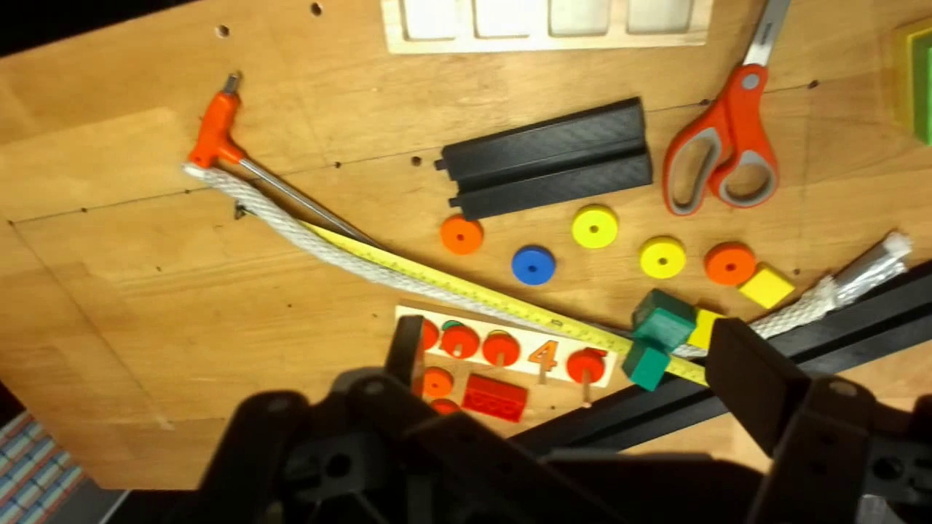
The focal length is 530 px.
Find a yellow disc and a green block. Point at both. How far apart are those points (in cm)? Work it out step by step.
Yellow disc: at (597, 220), depth ≈ 43.6 cm
Green block: at (665, 315), depth ≈ 45.2 cm
Gap in the image plane ≈ 10.0 cm
Depth gap = 45.2 − 43.6 = 1.6 cm
Straight-line distance = √(gap in the image plane² + depth gap²) = √(10.0² + 1.6²) = 10.1 cm
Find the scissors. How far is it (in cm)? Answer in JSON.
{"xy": [729, 128], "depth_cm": 38.0}
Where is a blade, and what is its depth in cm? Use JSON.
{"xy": [775, 26], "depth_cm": 34.1}
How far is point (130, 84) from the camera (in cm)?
45.3
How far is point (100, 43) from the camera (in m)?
0.438
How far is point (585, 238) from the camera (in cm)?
44.7
